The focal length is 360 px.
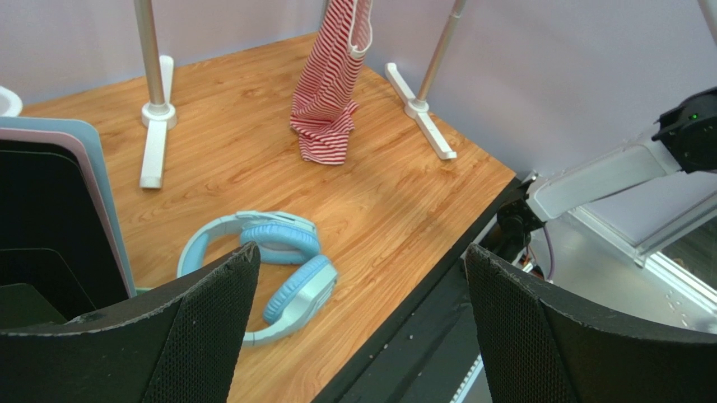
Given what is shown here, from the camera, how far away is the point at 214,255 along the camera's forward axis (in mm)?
555

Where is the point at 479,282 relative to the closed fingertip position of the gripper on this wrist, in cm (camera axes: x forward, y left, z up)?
(-2.1, -4.2, -0.9)

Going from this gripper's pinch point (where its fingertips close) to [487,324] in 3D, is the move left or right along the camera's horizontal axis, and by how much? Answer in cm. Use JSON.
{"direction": "right", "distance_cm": 4.2}

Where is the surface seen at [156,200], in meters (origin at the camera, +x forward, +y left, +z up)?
(0.589, 0.337, 0.008)

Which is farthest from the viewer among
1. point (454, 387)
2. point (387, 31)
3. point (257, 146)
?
point (387, 31)

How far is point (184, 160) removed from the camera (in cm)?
65.5

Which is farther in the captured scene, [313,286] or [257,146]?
[257,146]

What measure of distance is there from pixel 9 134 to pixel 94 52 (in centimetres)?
57.4

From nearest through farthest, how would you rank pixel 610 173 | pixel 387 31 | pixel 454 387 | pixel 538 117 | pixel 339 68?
pixel 610 173 → pixel 454 387 → pixel 339 68 → pixel 538 117 → pixel 387 31

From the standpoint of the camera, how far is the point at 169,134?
26.89 inches

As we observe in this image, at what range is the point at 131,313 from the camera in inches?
3.03

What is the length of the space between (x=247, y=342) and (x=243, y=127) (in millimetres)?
451

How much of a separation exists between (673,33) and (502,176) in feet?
1.287

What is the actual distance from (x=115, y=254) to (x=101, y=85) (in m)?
0.579

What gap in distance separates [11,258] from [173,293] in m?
0.301

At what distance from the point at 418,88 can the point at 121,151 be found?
0.728 m

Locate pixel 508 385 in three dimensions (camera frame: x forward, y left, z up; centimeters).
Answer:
(10.4, -4.2, -5.2)

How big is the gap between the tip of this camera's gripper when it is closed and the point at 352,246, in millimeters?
486

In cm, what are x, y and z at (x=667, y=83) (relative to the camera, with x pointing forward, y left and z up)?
(66.4, -56.2, 22.4)

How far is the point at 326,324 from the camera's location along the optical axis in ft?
1.756

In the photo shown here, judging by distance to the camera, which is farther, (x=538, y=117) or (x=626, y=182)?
(x=538, y=117)

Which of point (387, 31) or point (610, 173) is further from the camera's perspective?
point (387, 31)

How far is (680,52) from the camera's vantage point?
633 mm

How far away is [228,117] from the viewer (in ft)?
2.471

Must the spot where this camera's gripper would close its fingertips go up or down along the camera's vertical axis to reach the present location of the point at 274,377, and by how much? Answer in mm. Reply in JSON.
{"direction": "down", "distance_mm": 207}

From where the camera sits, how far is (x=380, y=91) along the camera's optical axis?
959 millimetres

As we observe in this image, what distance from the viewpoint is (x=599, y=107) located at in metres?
0.753
